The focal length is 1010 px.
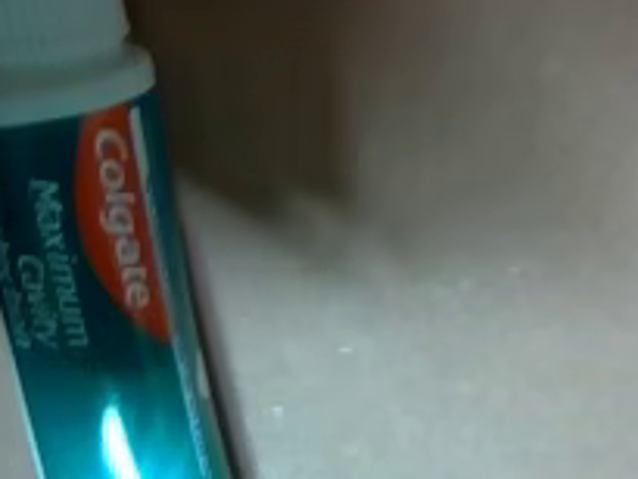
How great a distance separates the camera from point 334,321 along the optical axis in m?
0.12

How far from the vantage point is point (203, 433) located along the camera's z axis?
0.11m

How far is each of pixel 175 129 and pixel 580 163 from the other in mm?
48

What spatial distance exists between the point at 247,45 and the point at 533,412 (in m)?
0.06

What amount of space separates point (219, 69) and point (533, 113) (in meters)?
0.04

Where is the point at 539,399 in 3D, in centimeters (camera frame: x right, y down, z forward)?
(2.9, 2.1, 13.1)

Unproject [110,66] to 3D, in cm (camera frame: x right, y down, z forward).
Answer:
(-2.0, -1.7, 9.9)

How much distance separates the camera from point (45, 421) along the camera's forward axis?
0.10m

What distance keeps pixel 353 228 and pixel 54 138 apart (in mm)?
38

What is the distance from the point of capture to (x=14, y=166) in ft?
0.32

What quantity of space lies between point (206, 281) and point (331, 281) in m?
0.01

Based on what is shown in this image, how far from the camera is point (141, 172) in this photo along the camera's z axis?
103mm

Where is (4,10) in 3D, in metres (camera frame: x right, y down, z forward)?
(-0.029, -0.021, 0.095)

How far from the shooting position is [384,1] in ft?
0.37

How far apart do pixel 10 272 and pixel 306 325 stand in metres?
0.04

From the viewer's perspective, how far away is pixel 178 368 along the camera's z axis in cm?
10.9

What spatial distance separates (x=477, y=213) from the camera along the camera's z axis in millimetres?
122

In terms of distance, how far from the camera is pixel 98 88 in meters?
0.10
